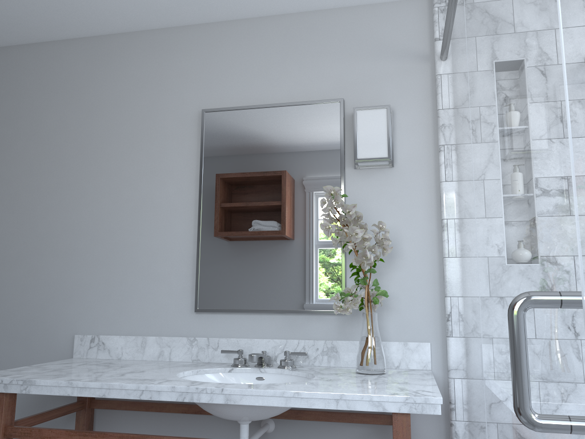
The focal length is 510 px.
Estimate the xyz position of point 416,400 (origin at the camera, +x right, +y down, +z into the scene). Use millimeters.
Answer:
(366, 533, 1493)

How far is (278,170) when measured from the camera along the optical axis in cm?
234

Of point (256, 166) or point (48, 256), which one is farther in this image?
point (48, 256)

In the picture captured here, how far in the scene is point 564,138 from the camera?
2786mm

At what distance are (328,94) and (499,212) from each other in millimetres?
1084

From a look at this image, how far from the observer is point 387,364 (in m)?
2.11

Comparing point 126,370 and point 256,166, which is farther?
point 256,166

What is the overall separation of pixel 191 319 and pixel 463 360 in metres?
1.49

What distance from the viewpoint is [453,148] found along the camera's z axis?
3.31m

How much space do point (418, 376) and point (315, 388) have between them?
19.3 inches

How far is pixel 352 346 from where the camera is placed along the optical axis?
84.9 inches

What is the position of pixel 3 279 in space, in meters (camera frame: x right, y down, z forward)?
(-1.48, 0.31, 2.59)

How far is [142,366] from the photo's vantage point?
213 cm

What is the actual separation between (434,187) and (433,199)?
6 centimetres

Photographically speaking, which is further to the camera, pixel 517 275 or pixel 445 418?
pixel 517 275

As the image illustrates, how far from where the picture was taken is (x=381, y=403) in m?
1.52

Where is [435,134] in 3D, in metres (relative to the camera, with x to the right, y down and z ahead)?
(0.63, -0.38, 2.25)

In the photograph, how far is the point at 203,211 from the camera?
239cm

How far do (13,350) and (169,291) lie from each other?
88 centimetres

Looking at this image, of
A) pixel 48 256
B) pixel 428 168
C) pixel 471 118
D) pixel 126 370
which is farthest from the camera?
pixel 471 118

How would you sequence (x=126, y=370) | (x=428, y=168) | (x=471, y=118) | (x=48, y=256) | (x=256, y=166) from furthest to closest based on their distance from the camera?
1. (x=471, y=118)
2. (x=48, y=256)
3. (x=256, y=166)
4. (x=428, y=168)
5. (x=126, y=370)

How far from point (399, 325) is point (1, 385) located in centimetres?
153

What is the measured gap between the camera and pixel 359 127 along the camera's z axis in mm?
2231
